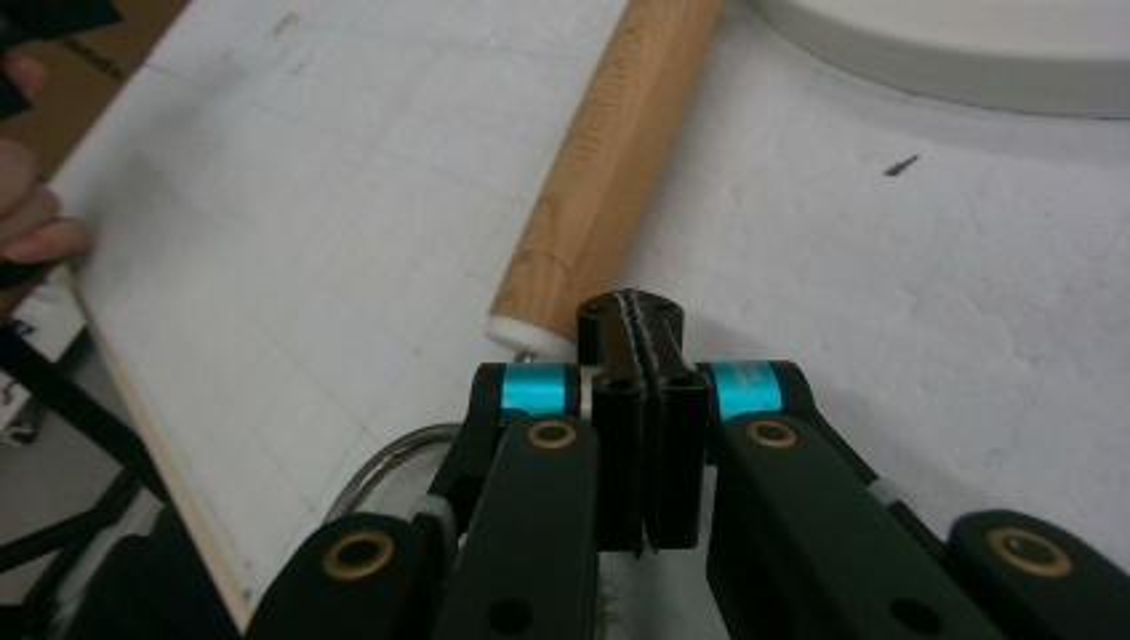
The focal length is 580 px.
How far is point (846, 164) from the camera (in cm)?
11.3
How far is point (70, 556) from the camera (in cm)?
125.5
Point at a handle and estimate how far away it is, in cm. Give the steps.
Position in the image: (600, 180)
Edges: (561, 150), (651, 189)
Span in pixels = sqrt((651 - 561)**2 + (189 - 150)**2) = 98 px
Real span ~ 2.2 cm
Depth = focal length * real span / span in pixels = 580 * 2.2 / 98 = 13.0 cm
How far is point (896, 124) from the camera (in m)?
0.11
